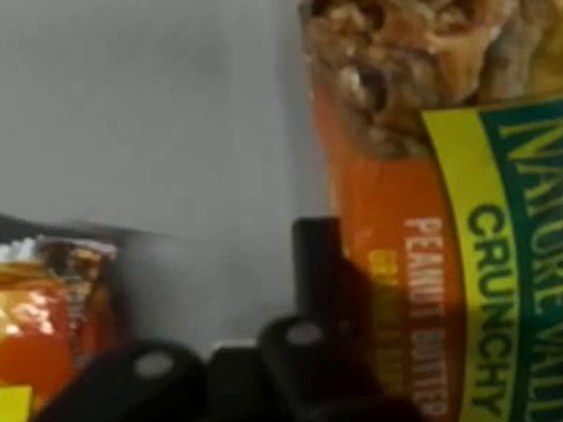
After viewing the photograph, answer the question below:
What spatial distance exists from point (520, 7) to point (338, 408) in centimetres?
6.5

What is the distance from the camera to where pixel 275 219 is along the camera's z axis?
222 millimetres

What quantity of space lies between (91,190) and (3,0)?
45mm

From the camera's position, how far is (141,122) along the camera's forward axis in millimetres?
214

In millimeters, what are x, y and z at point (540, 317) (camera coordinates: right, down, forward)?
(38, 15, 148)

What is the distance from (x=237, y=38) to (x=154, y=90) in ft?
0.069

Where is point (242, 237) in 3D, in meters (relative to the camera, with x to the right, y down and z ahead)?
(-0.009, 0.006, 0.225)

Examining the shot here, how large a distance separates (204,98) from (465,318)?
86 mm

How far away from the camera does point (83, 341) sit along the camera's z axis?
21.1 cm

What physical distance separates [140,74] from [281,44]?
0.030 meters

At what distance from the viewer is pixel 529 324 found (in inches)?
5.83

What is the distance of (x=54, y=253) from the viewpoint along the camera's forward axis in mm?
209

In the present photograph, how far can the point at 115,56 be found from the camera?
20.8 centimetres

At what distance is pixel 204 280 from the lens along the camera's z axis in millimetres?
230

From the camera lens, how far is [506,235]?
14.4cm

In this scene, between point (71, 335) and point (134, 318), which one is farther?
point (134, 318)

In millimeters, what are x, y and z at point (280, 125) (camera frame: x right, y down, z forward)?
(0, -18, 212)

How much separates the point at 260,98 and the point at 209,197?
2.6 cm

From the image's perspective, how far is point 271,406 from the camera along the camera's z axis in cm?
11.9
